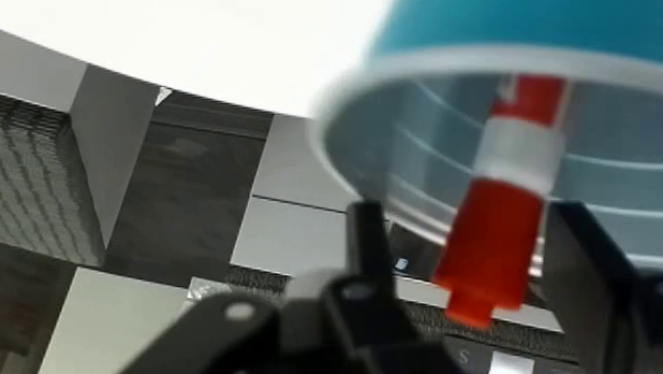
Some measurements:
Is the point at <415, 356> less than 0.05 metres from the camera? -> No
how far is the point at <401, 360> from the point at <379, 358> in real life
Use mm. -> 3 millimetres or so.
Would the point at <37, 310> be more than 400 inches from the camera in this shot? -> No
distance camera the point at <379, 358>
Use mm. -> Maybe 101 millimetres.
